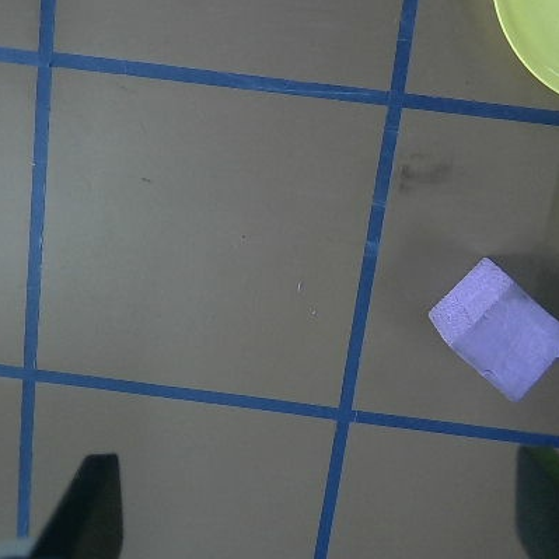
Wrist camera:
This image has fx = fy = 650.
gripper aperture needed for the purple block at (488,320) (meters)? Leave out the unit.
0.079
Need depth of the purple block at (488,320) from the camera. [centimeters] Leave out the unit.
41.4
